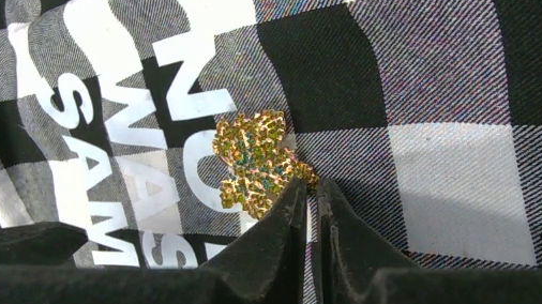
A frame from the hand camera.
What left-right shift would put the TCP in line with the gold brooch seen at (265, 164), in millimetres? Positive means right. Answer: -15
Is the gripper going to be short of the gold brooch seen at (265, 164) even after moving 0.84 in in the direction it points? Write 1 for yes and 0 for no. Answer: 0
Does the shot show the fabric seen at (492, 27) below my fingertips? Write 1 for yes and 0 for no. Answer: 0
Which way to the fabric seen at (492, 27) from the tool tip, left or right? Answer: right
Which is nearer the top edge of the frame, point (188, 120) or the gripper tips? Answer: point (188, 120)
